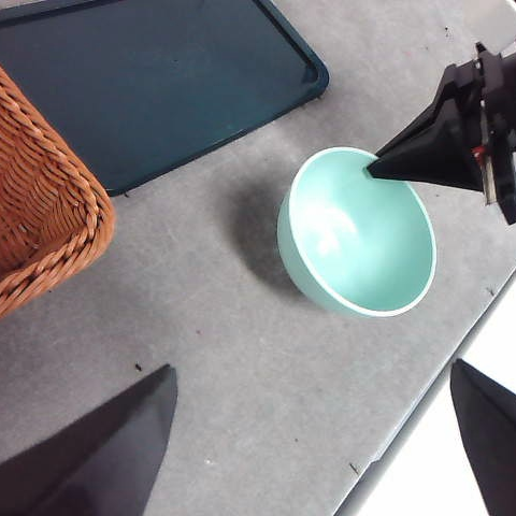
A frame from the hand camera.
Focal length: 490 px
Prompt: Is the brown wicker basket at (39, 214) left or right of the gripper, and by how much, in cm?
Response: 16.5 cm to the left

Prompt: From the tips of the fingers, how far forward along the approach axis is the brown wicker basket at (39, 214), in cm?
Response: 17.7 cm

